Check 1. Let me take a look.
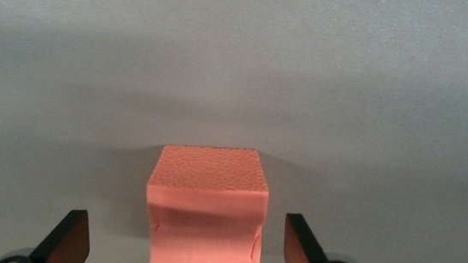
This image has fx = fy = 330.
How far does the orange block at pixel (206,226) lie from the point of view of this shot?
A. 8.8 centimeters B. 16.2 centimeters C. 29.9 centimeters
B
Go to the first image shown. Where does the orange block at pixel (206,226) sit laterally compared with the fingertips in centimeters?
0.9 centimeters to the right
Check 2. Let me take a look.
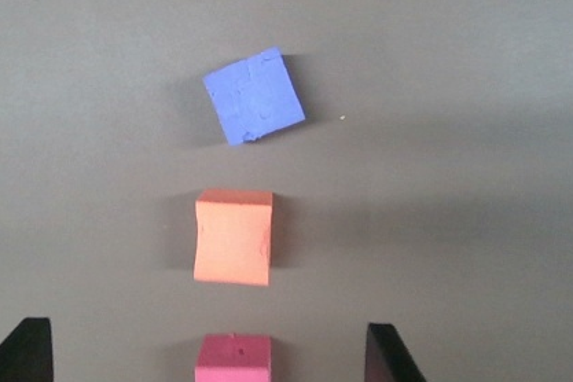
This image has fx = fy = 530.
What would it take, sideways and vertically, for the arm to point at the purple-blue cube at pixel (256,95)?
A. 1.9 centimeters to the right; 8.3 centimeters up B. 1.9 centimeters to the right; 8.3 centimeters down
A
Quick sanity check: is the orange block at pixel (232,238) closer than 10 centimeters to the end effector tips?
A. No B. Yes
A
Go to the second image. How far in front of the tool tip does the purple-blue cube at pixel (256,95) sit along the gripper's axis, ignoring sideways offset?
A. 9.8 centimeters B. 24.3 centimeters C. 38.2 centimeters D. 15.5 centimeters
B
